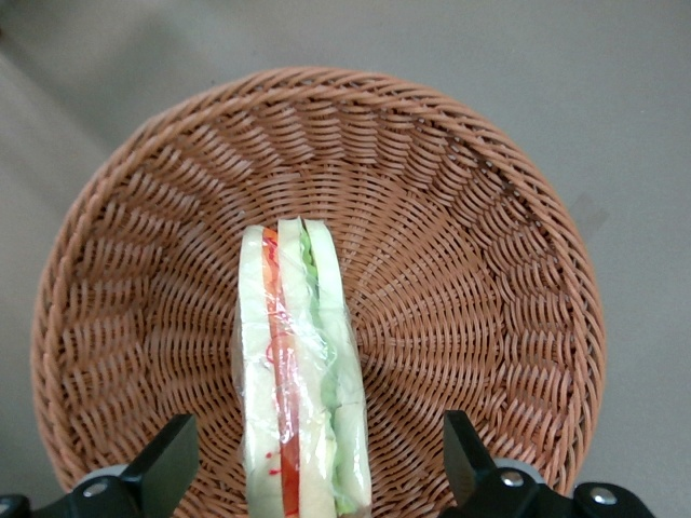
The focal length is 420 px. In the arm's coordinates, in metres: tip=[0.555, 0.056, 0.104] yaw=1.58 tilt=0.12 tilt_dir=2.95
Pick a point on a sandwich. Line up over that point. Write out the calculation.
Sandwich: at (297, 378)
Spot straight below the gripper: (318, 396)
Error right in the image ~ -0.009 m
Error up in the image ~ 0.005 m
Image right, in the arm's axes = (cos(yaw), sin(yaw)) = (cos(1.58), sin(1.58)) = (-0.009, 1.000)
Image up, in the arm's axes = (-sin(yaw), cos(yaw)) = (-1.000, -0.009)
Move = error right * image right + error up * image up = -0.009 * (-0.009, 1.000) + 0.005 * (-1.000, -0.009) = (-0.005, -0.009) m
Goal = tip + move = (0.555, 0.056) + (-0.005, -0.009) = (0.550, 0.047) m
Distance to move = sqrt((-0.005)**2 + (-0.009)**2) = 0.010 m
Already lined up (within 0.02 m)? 0.010 < 0.02, so yes
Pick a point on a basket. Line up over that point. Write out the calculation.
Basket: at (475, 270)
Spot straight below the gripper: (318, 396)
Error right in the image ~ 0.093 m
Error up in the image ~ 0.043 m
Image right, in the arm's axes = (cos(yaw), sin(yaw)) = (cos(1.58), sin(1.58)) = (-0.009, 1.000)
Image up, in the arm's axes = (-sin(yaw), cos(yaw)) = (-1.000, -0.009)
Move = error right * image right + error up * image up = 0.093 * (-0.009, 1.000) + 0.043 * (-1.000, -0.009) = (-0.044, 0.093) m
Goal = tip + move = (0.555, 0.056) + (-0.044, 0.093) = (0.511, 0.149) m
Distance to move = sqrt((-0.044)**2 + 0.093**2) = 0.103 m
Already lined up (within 0.02 m)? 0.103 >= 0.02, so no
